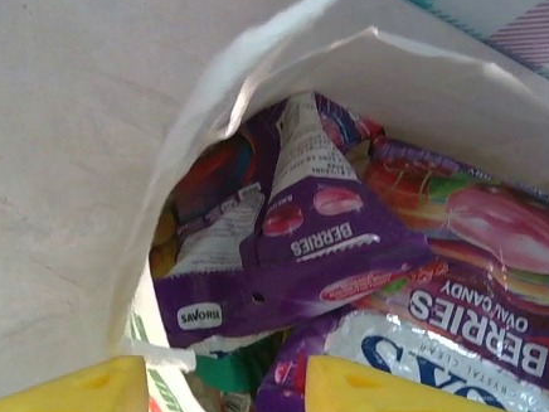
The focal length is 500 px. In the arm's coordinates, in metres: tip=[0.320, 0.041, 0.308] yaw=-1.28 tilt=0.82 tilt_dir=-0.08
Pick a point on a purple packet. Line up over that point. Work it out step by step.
Purple packet: at (301, 241)
Spot straight below the gripper: (77, 355)
Offset right in the picture ≈ 0.057 m
Offset up in the picture ≈ 0.044 m
Picture right, in the arm's axes = (cos(yaw), sin(yaw)) = (cos(-1.28), sin(-1.28)) = (0.287, -0.958)
Picture up, in the arm's axes = (-sin(yaw), cos(yaw)) = (0.958, 0.287)
Move = offset right × picture right + offset up × picture up = 0.057 × (0.287, -0.958) + 0.044 × (0.958, 0.287) = (0.059, -0.042) m
Goal = tip + move = (0.320, 0.041) + (0.059, -0.042) = (0.379, -0.001) m
Length of the move = √(0.059² + (-0.042)²) = 0.072 m
Lined up already (within 0.02 m)? 0.072 ≥ 0.02, so no
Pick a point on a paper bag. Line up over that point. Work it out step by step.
Paper bag: at (447, 102)
Spot straight below the gripper: (77, 355)
Offset right in the picture ≈ 0.131 m
Offset up in the picture ≈ 0.111 m
Picture right, in the arm's axes = (cos(yaw), sin(yaw)) = (cos(-1.28), sin(-1.28)) = (0.287, -0.958)
Picture up, in the arm's axes = (-sin(yaw), cos(yaw)) = (0.958, 0.287)
Move = offset right × picture right + offset up × picture up = 0.131 × (0.287, -0.958) + 0.111 × (0.958, 0.287) = (0.144, -0.094) m
Goal = tip + move = (0.320, 0.041) + (0.144, -0.094) = (0.464, -0.053) m
Length of the move = √(0.144² + (-0.094)²) = 0.172 m
Lined up already (within 0.02 m)? 0.172 ≥ 0.02, so no
